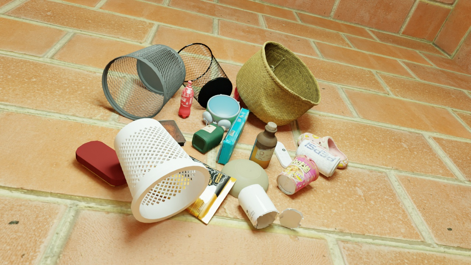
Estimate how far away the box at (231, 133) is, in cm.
112.1
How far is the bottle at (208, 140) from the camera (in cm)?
111.4
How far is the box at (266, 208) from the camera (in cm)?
90.5
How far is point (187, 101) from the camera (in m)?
1.163
